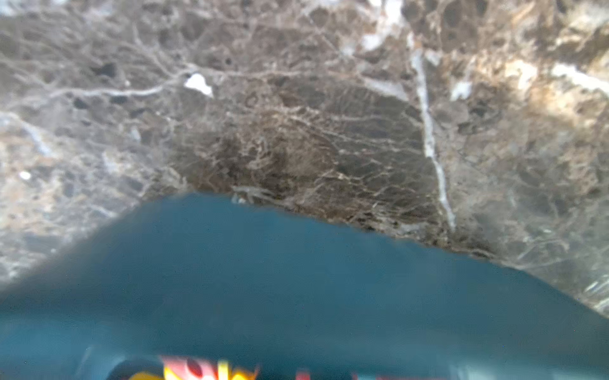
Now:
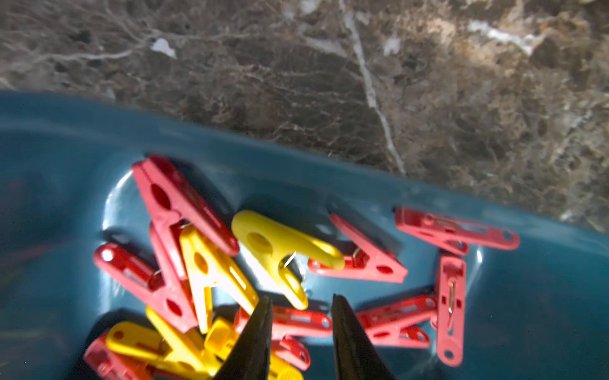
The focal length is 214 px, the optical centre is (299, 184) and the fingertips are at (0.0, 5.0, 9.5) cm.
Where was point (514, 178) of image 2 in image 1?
[572, 234]
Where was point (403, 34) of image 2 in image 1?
[477, 78]
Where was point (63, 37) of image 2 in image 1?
[85, 69]
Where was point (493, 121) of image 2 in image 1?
[561, 175]
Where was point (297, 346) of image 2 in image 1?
out of view
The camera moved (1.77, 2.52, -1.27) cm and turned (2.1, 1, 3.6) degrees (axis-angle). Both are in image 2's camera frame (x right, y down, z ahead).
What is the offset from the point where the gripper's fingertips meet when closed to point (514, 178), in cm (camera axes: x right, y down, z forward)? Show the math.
In image 1: (572, 234)
Lens distortion: small
With the camera's turn undone = (572, 234) rotated by (-2.1, -1, -3.6) degrees = (567, 224)
Parallax in x = 567 − 514 = 53 px
Pixels from centre = 567 − 299 = 268 px
Depth = (focal length × move right − pixels from centre × move ahead) ÷ parallax = (214 × 1.77 − 268 × (-1.27)) ÷ 53 = (378.78 − (-340.36)) ÷ 53 = 719.14 ÷ 53 = 13.6 cm
Right of the camera = (x − centre x) × depth ÷ focal length = (514 − 299) × 13.6 ÷ 214 = 13.7 cm
Down from the camera = (y − centre y) × depth ÷ focal length = (178 − 184) × 13.6 ÷ 214 = -0.4 cm
Offset = (right, down, depth) − fingertips = (13.7, -0.4, 13.6) − (0.0, 5.0, 9.5) = (13.7, -5.4, 4.1) cm
If I closed now, would that point be between the fingertips? no
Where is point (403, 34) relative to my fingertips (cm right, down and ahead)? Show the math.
In image 1: (477, 78)
Lens distortion: small
With the camera's turn undone = (477, 78) rotated by (-2.1, -1, -3.6) degrees = (461, 79)
Parallax in x = 461 − 403 = 58 px
Pixels from centre = 461 − 299 = 162 px
Depth = (focal length × move right − pixels from centre × move ahead) ÷ parallax = (214 × 1.77 − 162 × (-1.27)) ÷ 58 = (378.78 − (-205.74)) ÷ 58 = 584.52 ÷ 58 = 10.1 cm
Right of the camera ≈ 5.0 cm
Down from the camera ≈ -6.6 cm
Offset = (right, down, depth) − fingertips = (5.0, -6.6, 10.1) − (0.0, 5.0, 9.5) = (5.0, -11.6, 0.6) cm
If I closed now, would that point be between the fingertips? no
